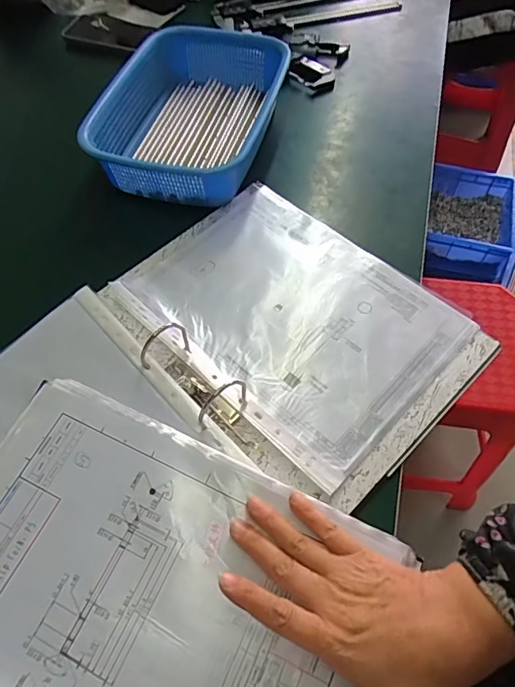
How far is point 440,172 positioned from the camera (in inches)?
53.38

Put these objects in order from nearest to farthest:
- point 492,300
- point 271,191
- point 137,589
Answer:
1. point 137,589
2. point 271,191
3. point 492,300

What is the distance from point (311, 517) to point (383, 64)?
2.299 ft

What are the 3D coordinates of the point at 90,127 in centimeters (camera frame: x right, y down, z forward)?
(-19.5, -25.2, 55.1)

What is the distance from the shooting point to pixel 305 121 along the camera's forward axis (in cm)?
67.8

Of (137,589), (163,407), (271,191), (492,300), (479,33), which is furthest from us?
(479,33)

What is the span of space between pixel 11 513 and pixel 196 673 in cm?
16.9

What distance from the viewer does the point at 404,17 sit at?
31.30 inches

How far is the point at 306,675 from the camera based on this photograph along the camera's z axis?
0.297 meters

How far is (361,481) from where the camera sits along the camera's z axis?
1.330 feet

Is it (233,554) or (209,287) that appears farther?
(209,287)

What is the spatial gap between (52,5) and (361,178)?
0.622 m

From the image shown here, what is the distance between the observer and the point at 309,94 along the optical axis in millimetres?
698

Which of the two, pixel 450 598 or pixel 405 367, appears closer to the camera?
pixel 450 598

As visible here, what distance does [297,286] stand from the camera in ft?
1.680

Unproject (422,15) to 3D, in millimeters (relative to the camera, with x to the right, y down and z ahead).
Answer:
(282, -559, 805)

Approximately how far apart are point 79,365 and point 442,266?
1.144 meters

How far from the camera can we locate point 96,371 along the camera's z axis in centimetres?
42.7

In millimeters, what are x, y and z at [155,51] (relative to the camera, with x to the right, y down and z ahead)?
(-135, -387, 626)

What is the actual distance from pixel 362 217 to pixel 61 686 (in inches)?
20.37

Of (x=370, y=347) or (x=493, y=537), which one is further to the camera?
(x=370, y=347)

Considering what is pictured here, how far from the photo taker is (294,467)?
0.412 m

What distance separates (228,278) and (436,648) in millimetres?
376
